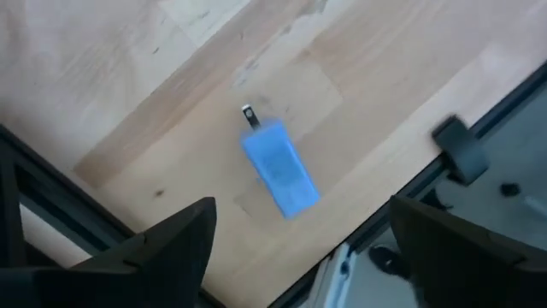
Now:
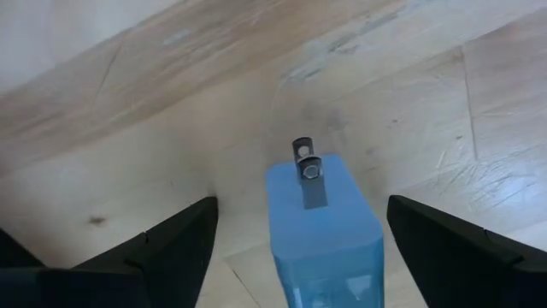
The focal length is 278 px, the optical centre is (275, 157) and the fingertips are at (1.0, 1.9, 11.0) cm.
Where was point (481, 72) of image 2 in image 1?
[322, 56]
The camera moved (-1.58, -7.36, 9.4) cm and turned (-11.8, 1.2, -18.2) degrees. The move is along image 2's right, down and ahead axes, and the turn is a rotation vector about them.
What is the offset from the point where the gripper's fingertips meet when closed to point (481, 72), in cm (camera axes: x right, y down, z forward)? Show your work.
Match in image 1: (322, 56)
Lens distortion: small
Corrected for the turn = (322, 56) rotated by (11.8, -1.2, 18.2) degrees = (362, 8)
Shift in x = 362 − 481 = -119 px
Pixels from centre = 362 − 275 = 87 px
Depth = (focal length × move right − pixels from centre × move ahead) / shift = (278 × (-1.58) − 87 × 9.4) / (-119) = (-439.24 − 817.8) / (-119) = -1257.04 / (-119) = 10.6 cm
Right of the camera ≈ 8.0 cm
Down from the camera ≈ -3.3 cm
Offset = (right, down, depth) − fingertips = (8.0, -3.3, 10.6) − (1.0, 1.9, 11.0) = (7.0, -5.2, -0.4) cm
Would the fingertips close on that exact spot? no
